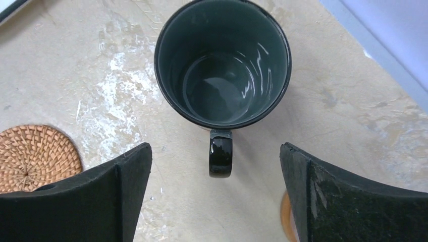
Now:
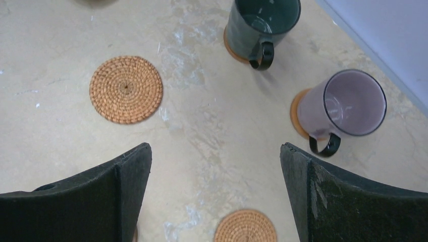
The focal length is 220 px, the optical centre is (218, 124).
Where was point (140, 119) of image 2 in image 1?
hidden
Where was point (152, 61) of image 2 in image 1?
[68, 130]
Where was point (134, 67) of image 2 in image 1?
[37, 144]
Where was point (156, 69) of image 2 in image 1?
[72, 144]
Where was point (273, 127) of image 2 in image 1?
[252, 234]
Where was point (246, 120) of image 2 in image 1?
[209, 223]
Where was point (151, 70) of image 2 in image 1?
[64, 147]
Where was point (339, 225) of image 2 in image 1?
on the gripper
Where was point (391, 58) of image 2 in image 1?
out of view
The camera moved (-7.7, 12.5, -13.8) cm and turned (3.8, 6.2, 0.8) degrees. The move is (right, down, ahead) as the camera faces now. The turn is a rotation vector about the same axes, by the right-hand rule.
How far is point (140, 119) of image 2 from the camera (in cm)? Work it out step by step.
In image 1: hidden, so can't triangulate
Depth by eye ≈ 32.9 cm
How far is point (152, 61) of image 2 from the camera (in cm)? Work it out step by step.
In image 1: (68, 130)
Lens distortion: small
With the camera's turn undone = (68, 130) rotated by (-3.8, -6.2, -0.8) degrees = (30, 148)
Disparity in x = 30 - 152 = -122 px
Pixels from centre = 30 - 218 = -188 px
Depth = (focal length × move right - pixels from centre × move ahead) / disparity = (220 × (-7.7) - (-188) × (-13.8)) / (-122) = (-1694 - 2594.4) / (-122) = -4288.4 / (-122) = 35.2 cm
